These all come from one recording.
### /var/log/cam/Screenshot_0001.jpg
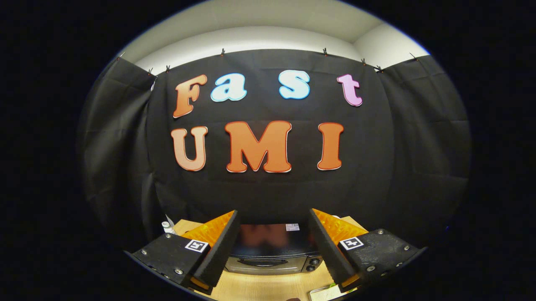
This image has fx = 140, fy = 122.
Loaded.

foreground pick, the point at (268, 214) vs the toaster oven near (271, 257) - The toaster oven near (271, 257).
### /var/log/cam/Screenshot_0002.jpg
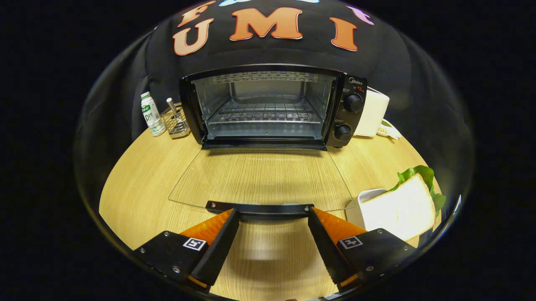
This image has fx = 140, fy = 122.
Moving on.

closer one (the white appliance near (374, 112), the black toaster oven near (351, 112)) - The black toaster oven.
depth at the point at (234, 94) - 0.389 metres.
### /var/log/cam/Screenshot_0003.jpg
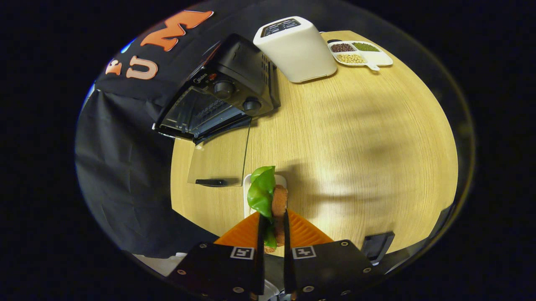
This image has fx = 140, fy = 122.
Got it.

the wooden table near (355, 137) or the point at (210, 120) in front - The wooden table near (355, 137).
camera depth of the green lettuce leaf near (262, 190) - 0.135 metres.
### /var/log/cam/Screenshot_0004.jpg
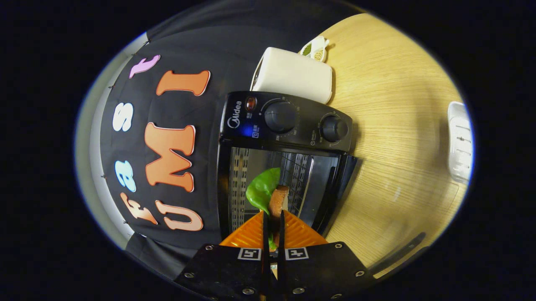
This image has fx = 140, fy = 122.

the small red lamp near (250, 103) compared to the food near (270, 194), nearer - The small red lamp.
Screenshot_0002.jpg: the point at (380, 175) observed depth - 0.235 metres.
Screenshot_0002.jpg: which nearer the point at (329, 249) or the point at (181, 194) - The point at (329, 249).
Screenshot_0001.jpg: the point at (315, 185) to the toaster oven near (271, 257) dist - 0.543 metres.
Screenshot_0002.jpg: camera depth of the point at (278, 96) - 0.432 metres.
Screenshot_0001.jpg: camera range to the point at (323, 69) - 0.695 metres.
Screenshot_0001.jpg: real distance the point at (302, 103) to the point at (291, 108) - 0.081 metres.
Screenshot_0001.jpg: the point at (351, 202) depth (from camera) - 0.752 metres.
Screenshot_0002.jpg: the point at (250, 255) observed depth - 0.135 metres.
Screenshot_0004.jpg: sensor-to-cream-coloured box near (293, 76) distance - 0.198 metres.
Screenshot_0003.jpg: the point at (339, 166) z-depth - 0.212 metres.
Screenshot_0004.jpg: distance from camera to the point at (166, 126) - 0.502 metres.
